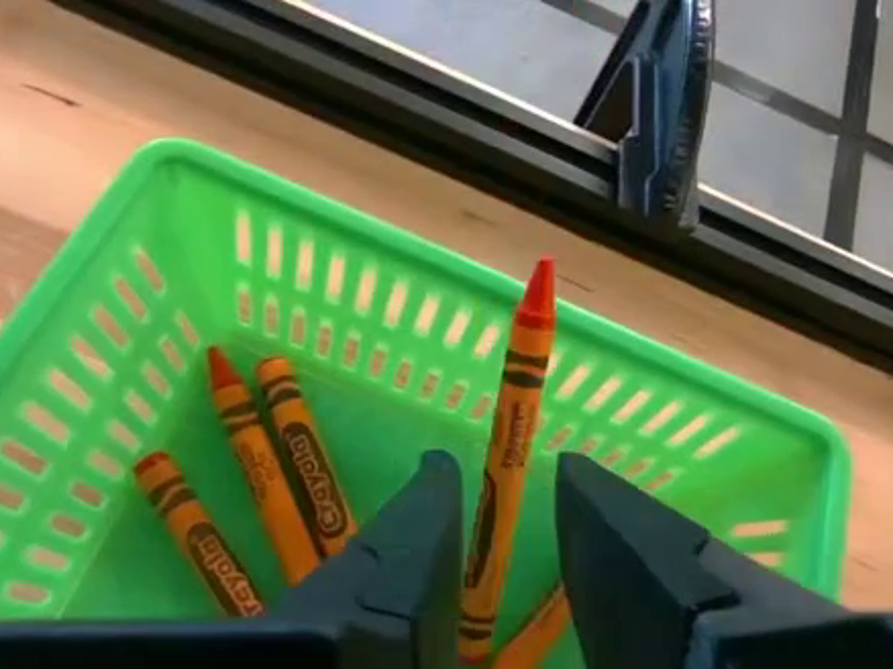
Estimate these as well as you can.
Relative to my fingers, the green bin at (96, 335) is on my left.
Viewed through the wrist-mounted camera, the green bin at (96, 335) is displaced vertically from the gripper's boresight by 18 millimeters up.
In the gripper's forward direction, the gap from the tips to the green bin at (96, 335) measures 22 millimeters.
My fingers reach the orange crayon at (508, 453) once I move 1 millimeter to the left, 1 millimeter up and 6 millimeters forward.
